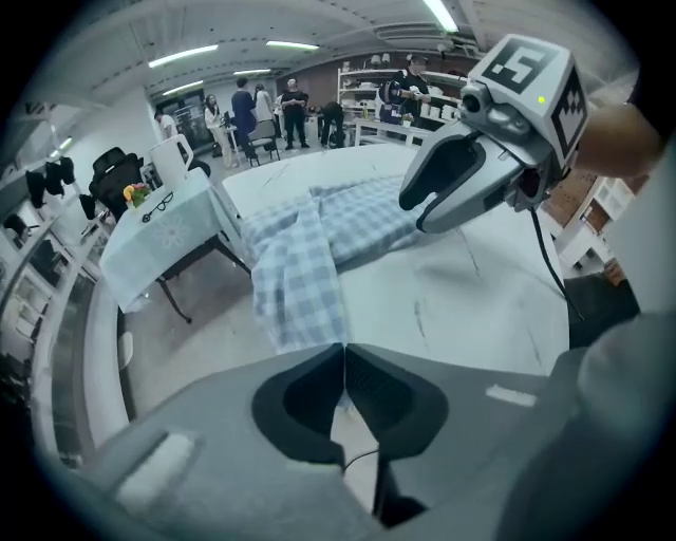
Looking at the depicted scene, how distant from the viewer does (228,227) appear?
2.134 feet

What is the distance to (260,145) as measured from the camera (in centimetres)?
230.2

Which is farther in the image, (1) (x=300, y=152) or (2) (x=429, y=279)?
(1) (x=300, y=152)

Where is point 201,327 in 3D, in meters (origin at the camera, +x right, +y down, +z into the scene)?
(-0.879, 0.390, 0.773)

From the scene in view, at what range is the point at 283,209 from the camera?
0.211 m

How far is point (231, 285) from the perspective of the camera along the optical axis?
973 millimetres

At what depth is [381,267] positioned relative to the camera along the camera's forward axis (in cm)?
16.1

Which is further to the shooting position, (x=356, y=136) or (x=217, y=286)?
(x=356, y=136)

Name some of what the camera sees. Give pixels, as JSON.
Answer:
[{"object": "pale cloth", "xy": [170, 238]}]

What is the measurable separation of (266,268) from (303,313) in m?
0.059

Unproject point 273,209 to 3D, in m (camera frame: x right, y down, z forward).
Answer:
(-0.100, -0.081, 0.217)

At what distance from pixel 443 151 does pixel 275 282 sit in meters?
0.211

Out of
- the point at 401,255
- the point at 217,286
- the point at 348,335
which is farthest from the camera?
the point at 217,286

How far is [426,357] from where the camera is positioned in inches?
4.18

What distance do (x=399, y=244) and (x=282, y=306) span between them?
0.145 metres

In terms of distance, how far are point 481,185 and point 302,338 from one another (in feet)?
0.610

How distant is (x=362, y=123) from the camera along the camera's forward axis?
1.500 m

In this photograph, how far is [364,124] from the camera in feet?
4.901
